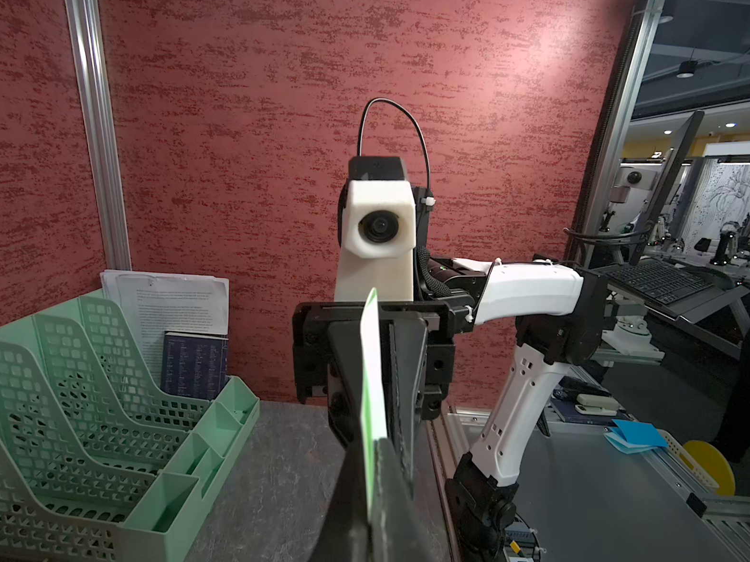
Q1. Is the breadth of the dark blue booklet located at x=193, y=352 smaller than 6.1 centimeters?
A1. No.

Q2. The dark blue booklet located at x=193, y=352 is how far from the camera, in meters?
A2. Somewhere near 0.687 meters.

